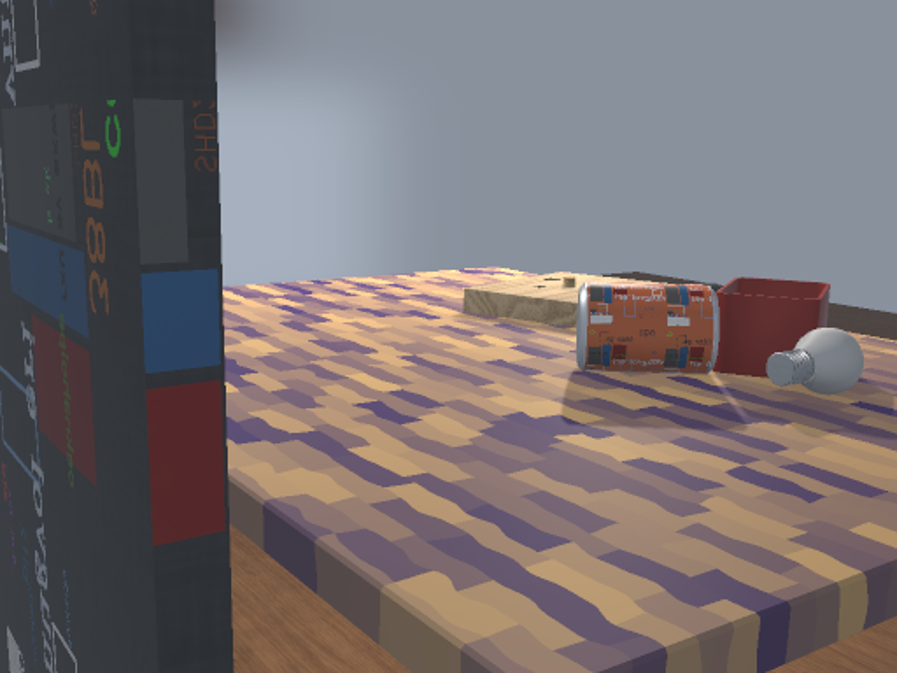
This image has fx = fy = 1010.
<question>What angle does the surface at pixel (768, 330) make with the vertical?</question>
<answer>0°.</answer>
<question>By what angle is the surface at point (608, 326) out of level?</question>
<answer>79°.</answer>
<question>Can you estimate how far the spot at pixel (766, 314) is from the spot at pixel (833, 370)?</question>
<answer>3.5 in.</answer>
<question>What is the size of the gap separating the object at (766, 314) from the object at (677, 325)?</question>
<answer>0.2 in.</answer>
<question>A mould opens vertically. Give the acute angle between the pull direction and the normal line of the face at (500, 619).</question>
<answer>0°.</answer>
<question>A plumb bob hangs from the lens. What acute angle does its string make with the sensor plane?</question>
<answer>11°.</answer>
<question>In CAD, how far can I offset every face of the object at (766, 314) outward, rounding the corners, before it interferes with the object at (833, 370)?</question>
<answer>0.6 in.</answer>
